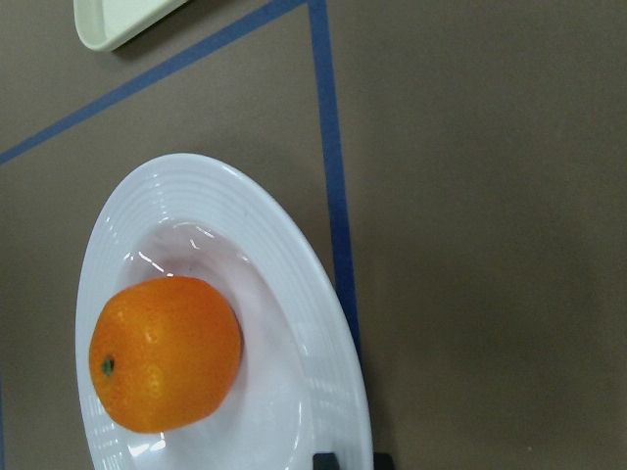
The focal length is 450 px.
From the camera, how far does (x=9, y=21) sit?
0.418m

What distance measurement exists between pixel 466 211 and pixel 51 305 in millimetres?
343

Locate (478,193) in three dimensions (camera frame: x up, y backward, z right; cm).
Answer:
(1.5, -16.9, 6.1)

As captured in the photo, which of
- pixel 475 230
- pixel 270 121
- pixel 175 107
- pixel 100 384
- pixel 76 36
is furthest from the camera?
pixel 76 36

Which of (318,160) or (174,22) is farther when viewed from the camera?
(174,22)

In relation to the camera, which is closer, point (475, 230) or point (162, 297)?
point (475, 230)

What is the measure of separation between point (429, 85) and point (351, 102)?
0.036 metres

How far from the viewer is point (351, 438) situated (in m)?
0.147

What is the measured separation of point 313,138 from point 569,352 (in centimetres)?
13.6

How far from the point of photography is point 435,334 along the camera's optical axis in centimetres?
17.8

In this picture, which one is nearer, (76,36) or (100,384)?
(100,384)

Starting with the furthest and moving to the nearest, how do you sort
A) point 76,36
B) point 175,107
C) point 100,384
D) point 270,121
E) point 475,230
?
point 76,36 > point 175,107 > point 270,121 > point 100,384 > point 475,230

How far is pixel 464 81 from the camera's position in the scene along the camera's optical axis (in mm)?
173

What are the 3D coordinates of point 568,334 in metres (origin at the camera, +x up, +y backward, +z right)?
(-0.034, -0.152, 0.085)

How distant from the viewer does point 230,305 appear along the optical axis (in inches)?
8.47

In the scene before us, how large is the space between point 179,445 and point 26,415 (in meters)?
0.245

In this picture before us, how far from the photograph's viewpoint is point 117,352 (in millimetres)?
188

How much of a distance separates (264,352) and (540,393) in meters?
0.114

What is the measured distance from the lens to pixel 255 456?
0.695ft

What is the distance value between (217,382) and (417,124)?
14.0 centimetres

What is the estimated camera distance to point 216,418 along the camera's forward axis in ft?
0.753

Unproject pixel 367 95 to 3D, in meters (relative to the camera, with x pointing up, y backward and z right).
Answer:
(0.060, -0.197, 0.023)

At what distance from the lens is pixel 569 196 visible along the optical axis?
0.499ft
